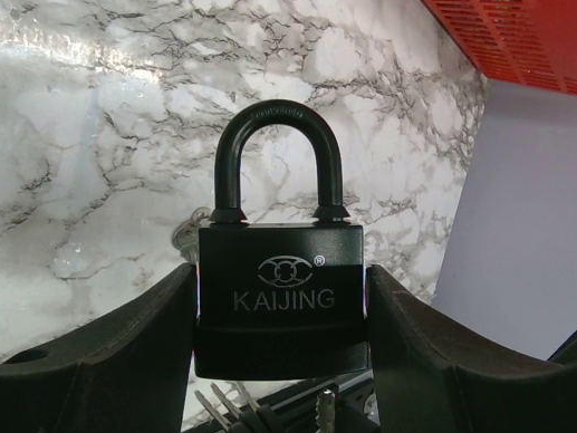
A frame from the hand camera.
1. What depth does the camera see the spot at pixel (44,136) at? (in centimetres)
22.9 cm.
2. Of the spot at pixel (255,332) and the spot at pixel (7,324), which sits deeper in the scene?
The spot at pixel (7,324).
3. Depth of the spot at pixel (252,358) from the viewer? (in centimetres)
12.9 cm.
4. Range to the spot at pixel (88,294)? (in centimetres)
27.0 cm.
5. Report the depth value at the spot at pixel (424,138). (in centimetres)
54.5 cm.
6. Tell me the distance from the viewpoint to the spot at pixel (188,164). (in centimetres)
29.9 cm.
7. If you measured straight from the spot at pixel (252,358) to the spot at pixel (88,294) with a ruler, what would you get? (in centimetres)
18.0 cm.
